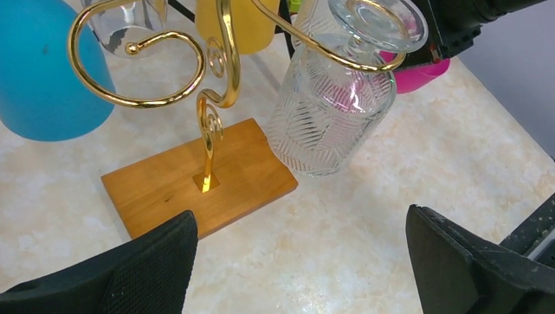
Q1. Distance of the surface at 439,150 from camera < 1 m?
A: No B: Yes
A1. B

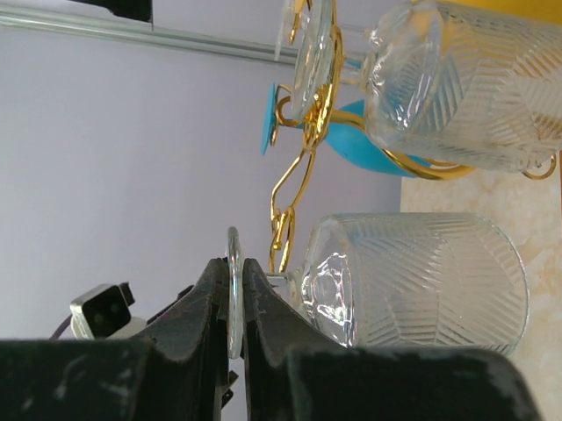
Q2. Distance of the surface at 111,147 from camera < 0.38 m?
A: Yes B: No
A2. B

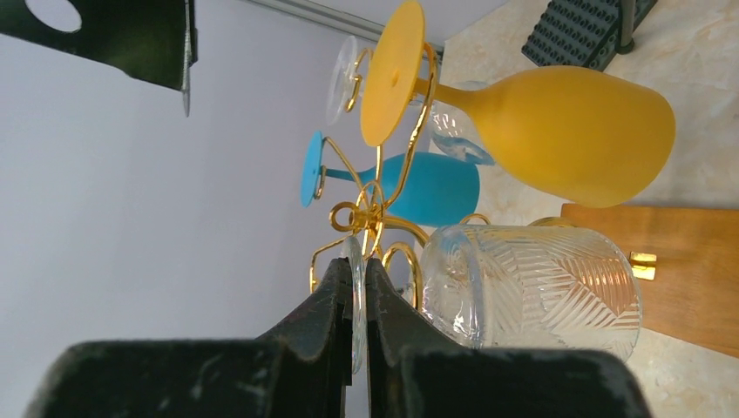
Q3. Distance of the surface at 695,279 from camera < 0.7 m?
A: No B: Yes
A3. B

